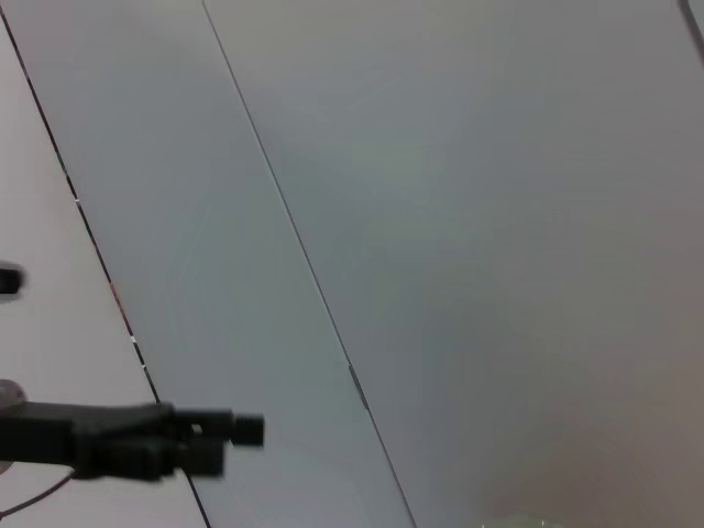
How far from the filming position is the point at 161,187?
0.80 m

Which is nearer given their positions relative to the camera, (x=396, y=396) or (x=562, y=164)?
(x=562, y=164)

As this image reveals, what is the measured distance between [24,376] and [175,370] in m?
0.18

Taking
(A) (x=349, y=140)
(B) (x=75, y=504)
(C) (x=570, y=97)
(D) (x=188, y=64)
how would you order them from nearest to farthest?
1. (C) (x=570, y=97)
2. (A) (x=349, y=140)
3. (D) (x=188, y=64)
4. (B) (x=75, y=504)

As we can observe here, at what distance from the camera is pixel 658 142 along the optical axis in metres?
0.42

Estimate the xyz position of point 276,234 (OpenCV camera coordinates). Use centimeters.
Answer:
(-8.5, -3.2, 68.6)

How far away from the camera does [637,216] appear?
1.456ft

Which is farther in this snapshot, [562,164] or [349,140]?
[349,140]

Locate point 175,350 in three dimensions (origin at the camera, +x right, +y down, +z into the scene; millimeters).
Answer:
(-242, 112, 878)

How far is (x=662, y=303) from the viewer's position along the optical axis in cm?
44.8

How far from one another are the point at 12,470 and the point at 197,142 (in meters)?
0.46

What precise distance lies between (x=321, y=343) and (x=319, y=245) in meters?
0.11

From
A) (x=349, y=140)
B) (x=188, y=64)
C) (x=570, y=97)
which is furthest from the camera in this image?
(x=188, y=64)

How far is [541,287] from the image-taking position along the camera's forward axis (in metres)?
0.50

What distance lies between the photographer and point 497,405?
55.9 cm

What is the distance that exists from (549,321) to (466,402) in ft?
0.39

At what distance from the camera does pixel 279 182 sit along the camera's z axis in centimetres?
66.2

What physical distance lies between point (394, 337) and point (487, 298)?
11.3cm

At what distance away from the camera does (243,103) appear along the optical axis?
66.6 centimetres

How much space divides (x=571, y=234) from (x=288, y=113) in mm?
292

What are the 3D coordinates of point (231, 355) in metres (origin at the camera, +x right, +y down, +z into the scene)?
(-0.153, 0.108, 0.797)

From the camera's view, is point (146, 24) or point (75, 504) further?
point (75, 504)

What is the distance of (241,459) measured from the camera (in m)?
0.84
